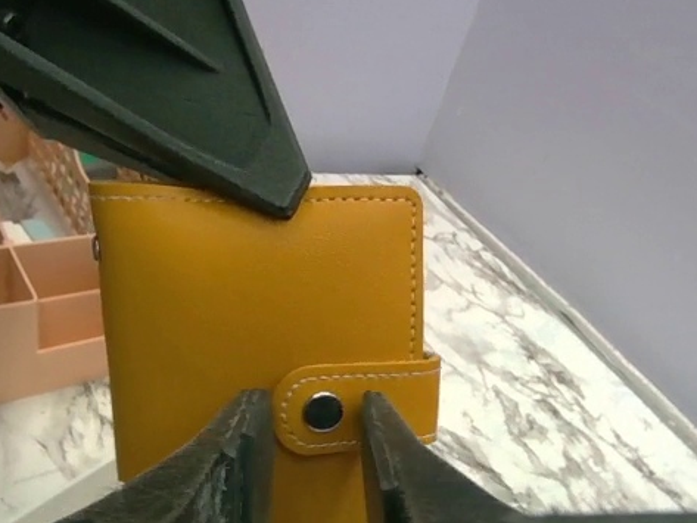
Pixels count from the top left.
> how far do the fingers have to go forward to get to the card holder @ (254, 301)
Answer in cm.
1.4 centimetres
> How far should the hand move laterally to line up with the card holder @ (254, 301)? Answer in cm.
1.3 centimetres to the left
